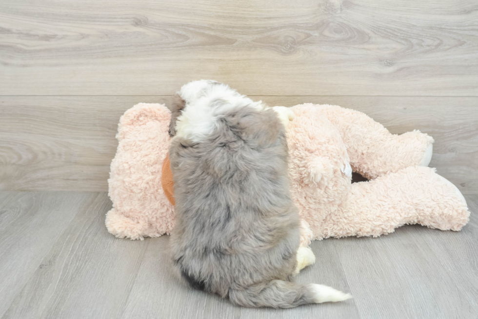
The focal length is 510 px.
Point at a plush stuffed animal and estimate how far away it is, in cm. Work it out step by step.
Pixel: (308, 174)
Endpoints: (111, 169), (457, 189)
Span in the image = √((457 − 111)² + (189 − 169)²) = 347 px
True span ≈ 48.0 cm
Depth = focal length × true span / span in the image = 510 × 48.0 / 347 = 70.5 cm
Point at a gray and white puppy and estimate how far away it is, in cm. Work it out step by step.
Pixel: (235, 201)
Endpoints: (202, 80), (265, 306)
Span in the image = √((265 − 202)² + (306 − 80)²) = 235 px
True span ≈ 26.8 cm
Depth = focal length × true span / span in the image = 510 × 26.8 / 235 = 58.2 cm
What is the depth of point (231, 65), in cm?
73.8
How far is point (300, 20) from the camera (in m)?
0.715
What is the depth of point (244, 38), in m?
0.724
